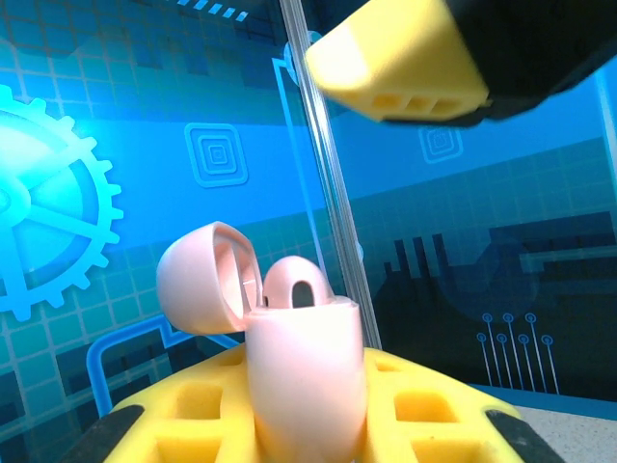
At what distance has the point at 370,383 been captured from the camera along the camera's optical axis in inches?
2.94

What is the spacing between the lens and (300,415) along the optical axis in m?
0.063

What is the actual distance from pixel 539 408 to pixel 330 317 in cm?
72.5

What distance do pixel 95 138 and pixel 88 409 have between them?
0.362 metres

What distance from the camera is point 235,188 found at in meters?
0.689

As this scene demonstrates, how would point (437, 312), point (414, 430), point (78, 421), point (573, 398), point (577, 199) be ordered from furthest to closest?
point (437, 312) > point (573, 398) > point (577, 199) > point (78, 421) > point (414, 430)

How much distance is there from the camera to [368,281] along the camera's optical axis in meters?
0.861

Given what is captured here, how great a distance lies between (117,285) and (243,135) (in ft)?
1.175

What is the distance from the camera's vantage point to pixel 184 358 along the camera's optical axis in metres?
0.571

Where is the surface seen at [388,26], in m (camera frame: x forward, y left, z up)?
(0.129, -0.028, 0.071)

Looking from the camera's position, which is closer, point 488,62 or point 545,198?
point 488,62

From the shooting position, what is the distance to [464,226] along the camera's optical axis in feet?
2.295

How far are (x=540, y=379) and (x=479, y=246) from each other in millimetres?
256

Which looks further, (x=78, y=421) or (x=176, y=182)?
(x=176, y=182)

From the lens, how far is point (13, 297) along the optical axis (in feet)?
1.423

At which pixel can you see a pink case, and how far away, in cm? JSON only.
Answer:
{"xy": [307, 367], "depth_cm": 6.3}

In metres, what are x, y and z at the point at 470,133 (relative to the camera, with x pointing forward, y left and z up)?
(0.663, -0.289, 0.173)

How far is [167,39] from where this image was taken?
2.082 ft
